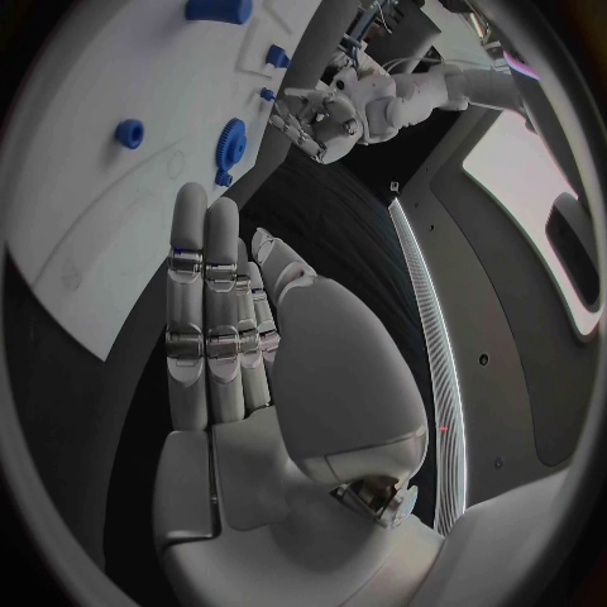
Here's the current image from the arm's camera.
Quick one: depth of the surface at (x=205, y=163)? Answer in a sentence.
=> It's roughly 6.3 inches from the lens.
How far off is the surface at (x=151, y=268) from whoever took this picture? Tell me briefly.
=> Roughly 5.7 inches from the viewpoint.
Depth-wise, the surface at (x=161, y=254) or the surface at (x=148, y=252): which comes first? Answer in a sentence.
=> The surface at (x=148, y=252) sits closer.
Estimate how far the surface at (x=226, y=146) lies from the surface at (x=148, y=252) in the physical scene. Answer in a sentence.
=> My estimate is 5.3 inches.
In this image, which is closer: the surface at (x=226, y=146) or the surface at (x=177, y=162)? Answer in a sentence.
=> I'd say the surface at (x=177, y=162).
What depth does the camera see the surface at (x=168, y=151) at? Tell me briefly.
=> About 3.8 inches from the camera.
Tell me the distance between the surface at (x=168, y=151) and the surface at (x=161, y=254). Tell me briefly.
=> Looks like 3.8 inches.
